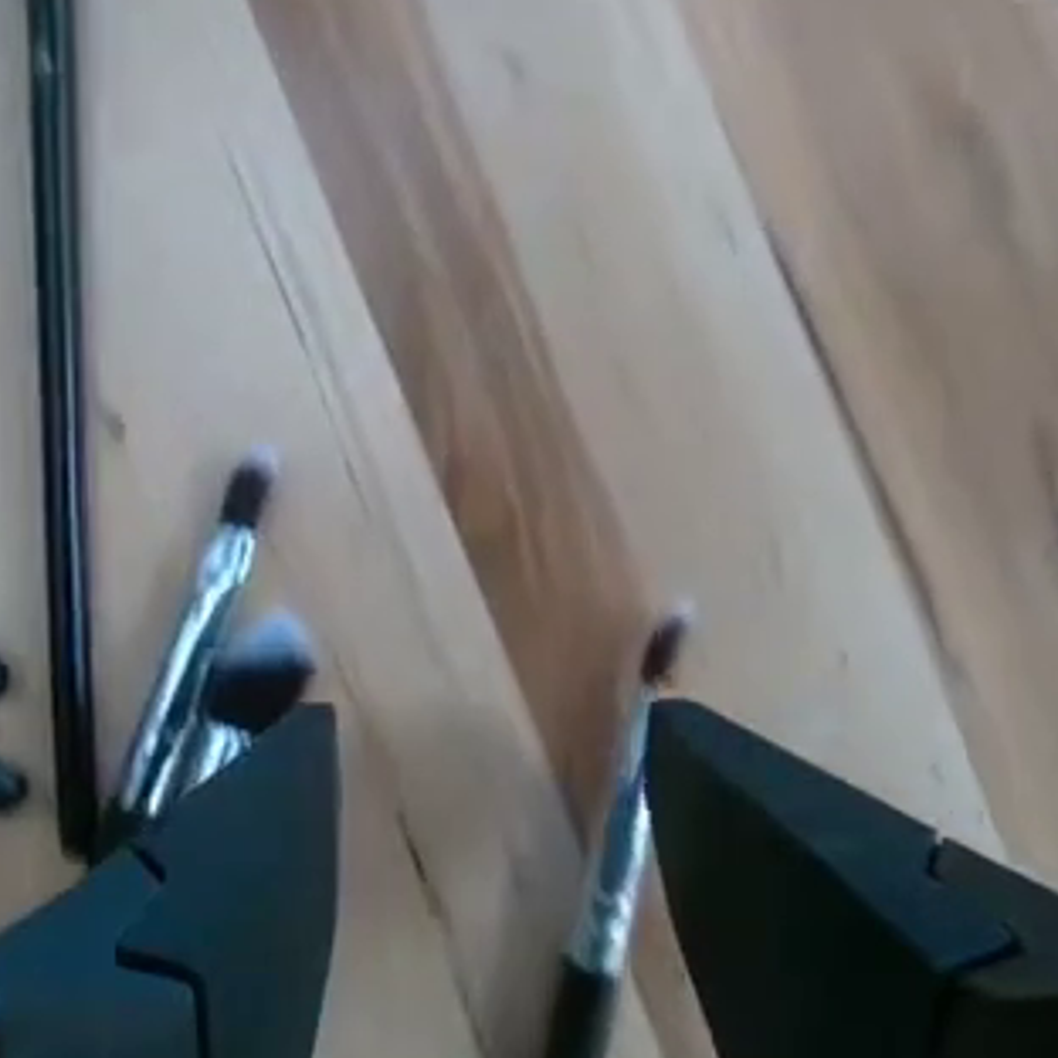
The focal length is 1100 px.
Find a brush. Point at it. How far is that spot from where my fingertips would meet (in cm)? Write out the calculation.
Where the fingertips would meet: pixel (515, 741), depth ≈ 10.9 cm
Brush: pixel (232, 547), depth ≈ 11.8 cm
Forward = object depth − fingertip depth = 11.8 − 10.9 = 0.9 cm
Right of the fingertips ≈ -2.9 cm
Down from the fingertips ≈ -1.9 cm
Distance = √(forward² + right² + down²) = √(0.9² + (-2.9)² + (-1.9)²) = 3.6 cm
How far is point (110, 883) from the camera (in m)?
0.068
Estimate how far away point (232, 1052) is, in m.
0.064
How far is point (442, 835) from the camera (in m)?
0.120
